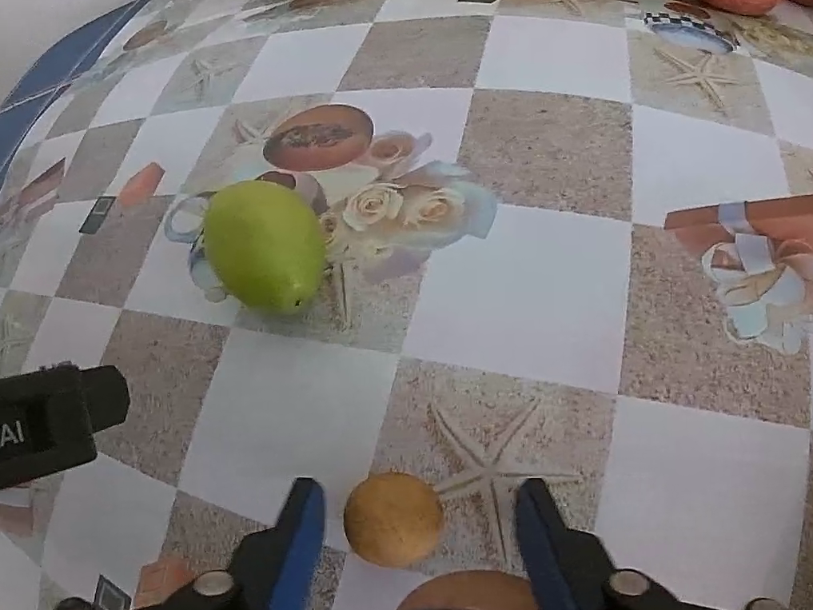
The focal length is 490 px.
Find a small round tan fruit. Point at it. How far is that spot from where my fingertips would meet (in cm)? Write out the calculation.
Where the fingertips would meet: at (419, 500), depth ≈ 12.9 cm
Small round tan fruit: at (392, 520), depth ≈ 11.4 cm
Forward = object depth - fingertip depth = 11.4 - 12.9 = -1.5 cm
Right of the fingertips ≈ -0.6 cm
Down from the fingertips ≈ 0.1 cm
Total distance = √(forward² + right² + down²) = √((-1.5)² + (-0.6)² + 0.1²) = 1.6 cm
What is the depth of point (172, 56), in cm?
26.2
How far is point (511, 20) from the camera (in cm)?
19.7
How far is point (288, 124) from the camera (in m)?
0.203
